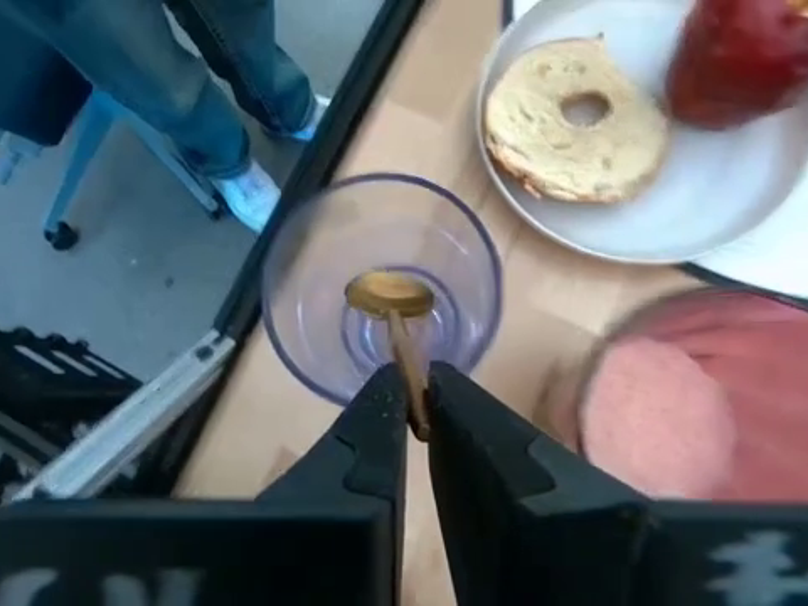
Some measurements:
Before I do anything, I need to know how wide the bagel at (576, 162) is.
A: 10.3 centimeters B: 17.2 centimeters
A
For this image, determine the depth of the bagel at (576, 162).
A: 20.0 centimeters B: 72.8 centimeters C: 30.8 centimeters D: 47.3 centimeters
C
